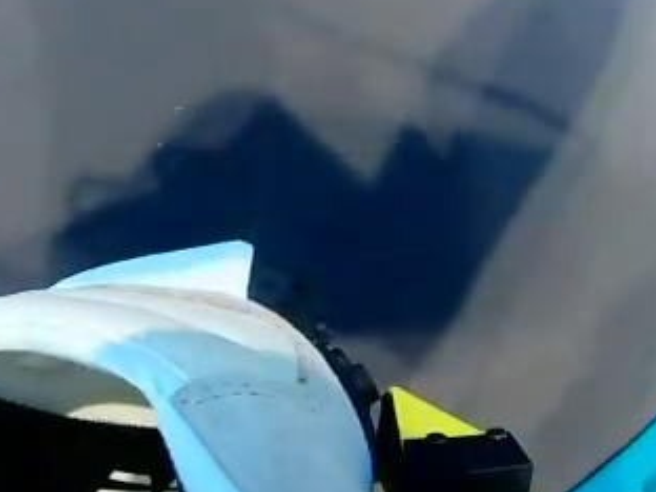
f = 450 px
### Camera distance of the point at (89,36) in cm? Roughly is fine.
20

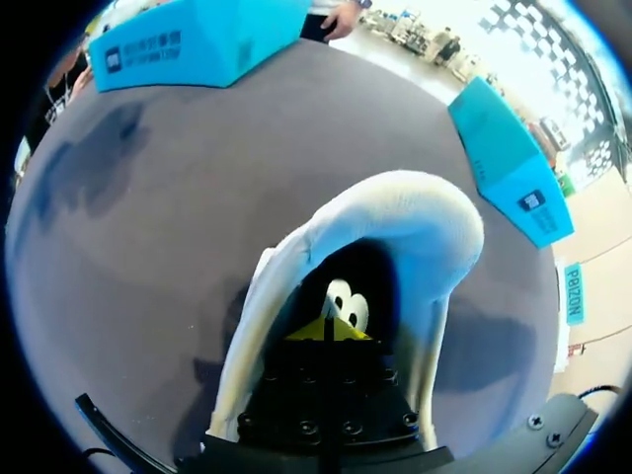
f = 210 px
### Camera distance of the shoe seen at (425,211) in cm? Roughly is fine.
4

